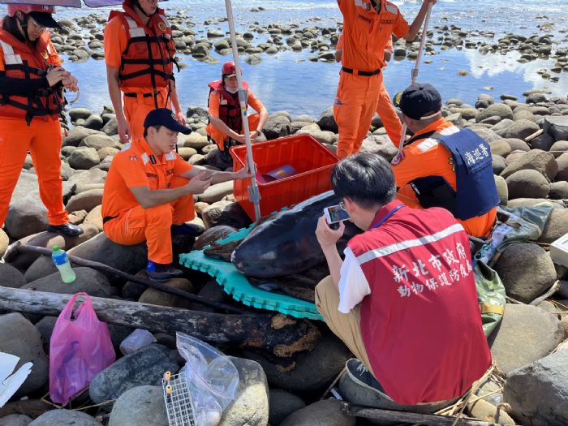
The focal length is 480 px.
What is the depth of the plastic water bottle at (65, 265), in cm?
373.0
